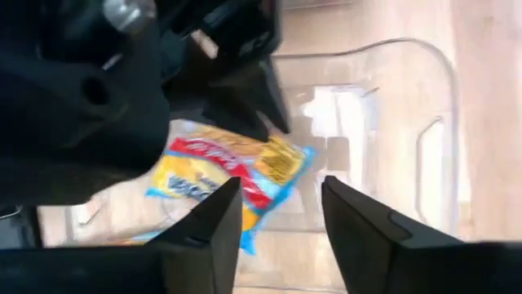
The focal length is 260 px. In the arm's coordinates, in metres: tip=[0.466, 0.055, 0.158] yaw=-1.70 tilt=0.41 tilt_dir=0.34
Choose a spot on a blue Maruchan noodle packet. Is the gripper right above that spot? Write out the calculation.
Blue Maruchan noodle packet: pixel (272, 171)
Where the gripper would land: (299, 170)
Gap right in the picture ≈ -0.022 m
Gap up in the picture ≈ -0.001 m
Picture right, in the arm's axes = (cos(yaw), sin(yaw)) = (cos(-1.70), sin(-1.70)) = (-0.129, -0.992)
Picture up, in the arm's axes = (-sin(yaw), cos(yaw)) = (0.992, -0.129)
Move = gap right × picture right + gap up × picture up = -0.022 × (-0.129, -0.992) + (-0.001) × (0.992, -0.129) = (0.002, 0.022) m
New position = tip + move = (0.466, 0.055) + (0.002, 0.022) = (0.468, 0.077) m
Length of the move = √(0.002² + 0.022²) = 0.022 m
Lined up (within 0.02 m)? 0.022 ≥ 0.02, so no
